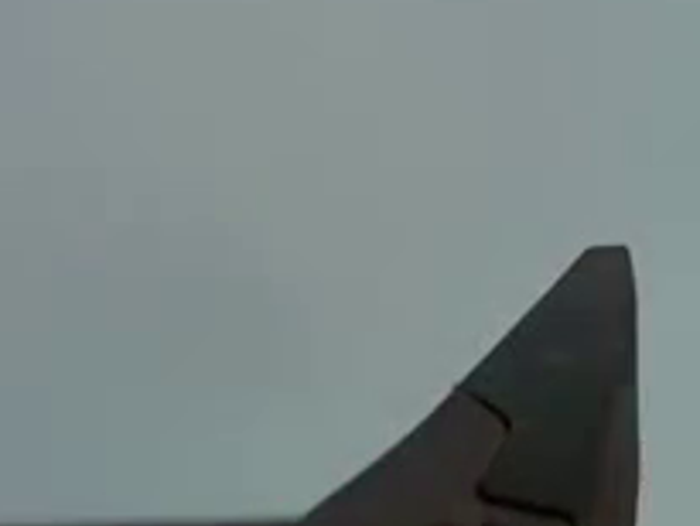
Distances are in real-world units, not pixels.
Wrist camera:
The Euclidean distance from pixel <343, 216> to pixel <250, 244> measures 2.1 centimetres.
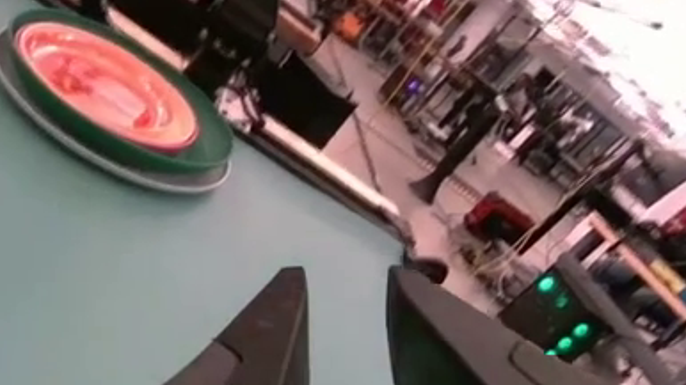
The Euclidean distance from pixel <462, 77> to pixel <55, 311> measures 495.8 centimetres.
